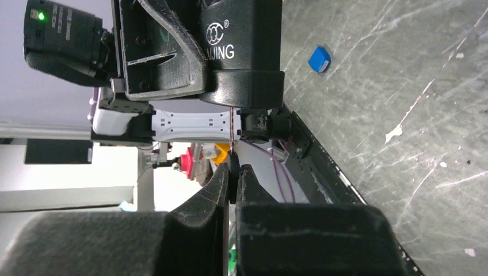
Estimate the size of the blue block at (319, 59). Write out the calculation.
Actual size ≈ 4.5 cm
Endpoints: (312, 54), (328, 66)
Apparent size = √((328 − 312)² + (66 − 54)²) = 20 px
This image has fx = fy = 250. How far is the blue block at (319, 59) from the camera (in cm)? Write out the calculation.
Distance from the camera = focal length × actual size ÷ apparent size = 250 × 4.5 ÷ 20 = 56.2 cm
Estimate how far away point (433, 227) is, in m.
0.336
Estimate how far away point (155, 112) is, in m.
0.533
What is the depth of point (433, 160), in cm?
34.0
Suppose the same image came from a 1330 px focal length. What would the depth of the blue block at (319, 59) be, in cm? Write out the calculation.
Distance from the camera = focal length × actual size ÷ apparent size = 1330 × 4.5 ÷ 20 = 299.2 cm
